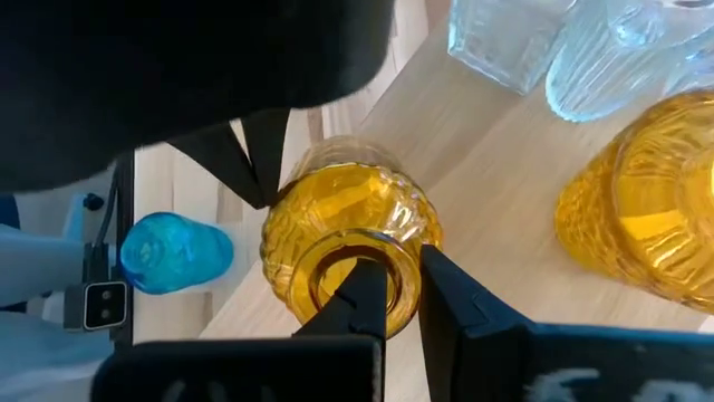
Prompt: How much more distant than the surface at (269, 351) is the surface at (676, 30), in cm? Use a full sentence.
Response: Taking the surface at (269, 351) as the reference, the surface at (676, 30) is farther away by 8.9 cm.

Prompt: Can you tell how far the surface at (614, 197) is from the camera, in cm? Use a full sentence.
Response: In camera coordinates, the surface at (614, 197) has a depth of 11.7 cm.

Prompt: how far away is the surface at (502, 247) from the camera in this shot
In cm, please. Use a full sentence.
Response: The distance from the camera to the surface at (502, 247) is 18.8 cm.

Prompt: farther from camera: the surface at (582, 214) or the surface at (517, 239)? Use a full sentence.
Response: Between the surface at (582, 214) and the surface at (517, 239), the object deeper in the scene is the surface at (517, 239).

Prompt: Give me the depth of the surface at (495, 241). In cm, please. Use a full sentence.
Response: The surface at (495, 241) has a depth from the camera of 18.9 cm.

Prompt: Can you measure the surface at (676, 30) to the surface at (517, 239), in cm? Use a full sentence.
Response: The vector from the surface at (676, 30) to the surface at (517, 239) has a length of 10.5 cm.

